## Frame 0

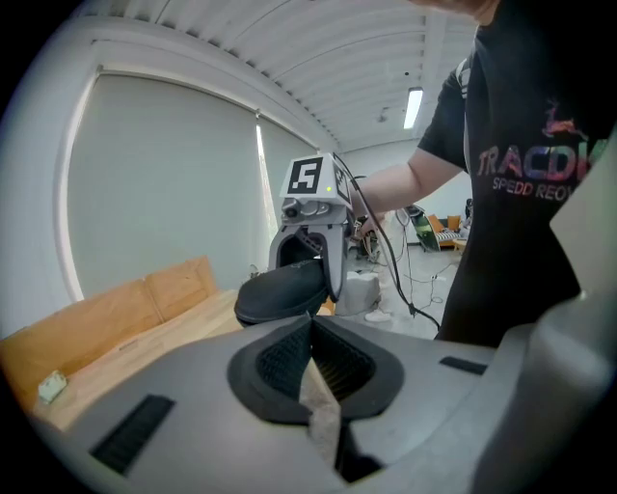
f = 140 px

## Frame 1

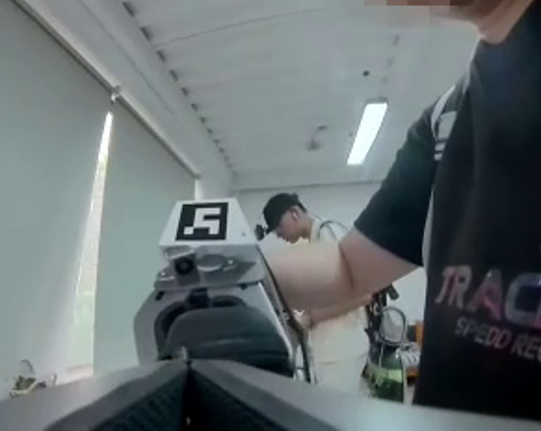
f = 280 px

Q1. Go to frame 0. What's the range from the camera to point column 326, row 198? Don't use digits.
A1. Seventeen centimetres.

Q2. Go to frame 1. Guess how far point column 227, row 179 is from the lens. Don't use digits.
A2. Four hundred one centimetres.

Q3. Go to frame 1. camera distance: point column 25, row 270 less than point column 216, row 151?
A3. Yes.

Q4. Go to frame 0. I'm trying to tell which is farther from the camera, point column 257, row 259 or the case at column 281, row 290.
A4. Point column 257, row 259.

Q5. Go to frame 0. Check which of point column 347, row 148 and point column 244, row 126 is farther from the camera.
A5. Point column 347, row 148.

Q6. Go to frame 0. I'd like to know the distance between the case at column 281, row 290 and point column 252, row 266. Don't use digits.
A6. One hundred forty-five centimetres.

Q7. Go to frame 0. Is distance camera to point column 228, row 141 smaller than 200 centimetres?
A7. Yes.

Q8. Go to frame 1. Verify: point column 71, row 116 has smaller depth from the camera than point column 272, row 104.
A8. Yes.

